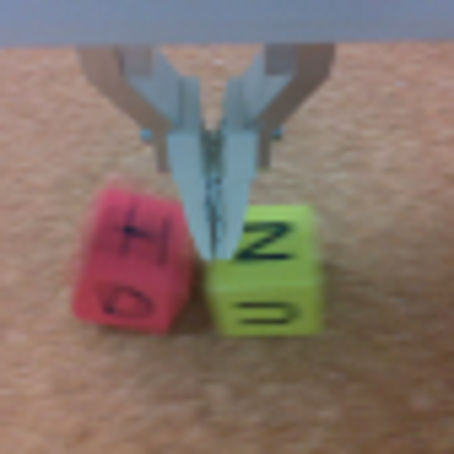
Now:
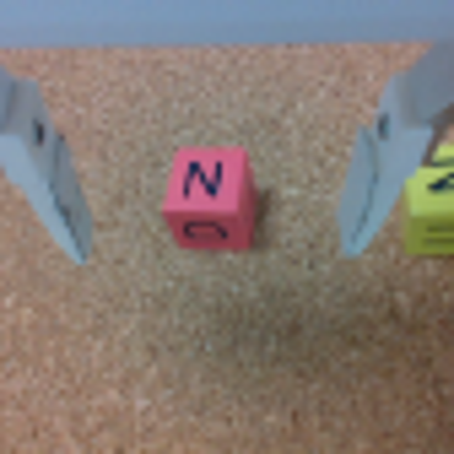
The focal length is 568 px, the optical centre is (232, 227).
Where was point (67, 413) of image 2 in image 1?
out of view
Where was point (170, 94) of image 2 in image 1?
out of view
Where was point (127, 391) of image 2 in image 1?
out of view
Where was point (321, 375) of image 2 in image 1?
out of view
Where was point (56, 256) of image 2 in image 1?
out of view
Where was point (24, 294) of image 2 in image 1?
out of view
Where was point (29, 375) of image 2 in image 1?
out of view
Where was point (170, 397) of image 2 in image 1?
out of view
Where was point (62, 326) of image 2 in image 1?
out of view
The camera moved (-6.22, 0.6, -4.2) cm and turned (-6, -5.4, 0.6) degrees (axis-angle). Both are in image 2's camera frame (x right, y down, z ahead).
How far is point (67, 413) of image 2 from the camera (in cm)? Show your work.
Match in image 1: out of view, so can't triangulate
Depth ~ 24.7 cm
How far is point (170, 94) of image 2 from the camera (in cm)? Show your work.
Match in image 1: out of view, so can't triangulate
Depth ~ 33.5 cm
